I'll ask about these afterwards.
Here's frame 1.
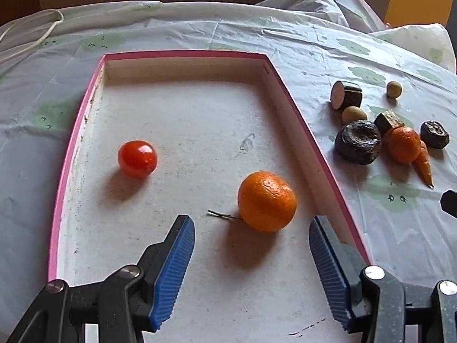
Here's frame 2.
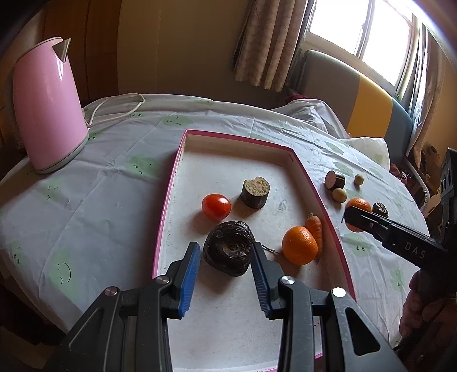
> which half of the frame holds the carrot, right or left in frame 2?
right
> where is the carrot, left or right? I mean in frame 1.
right
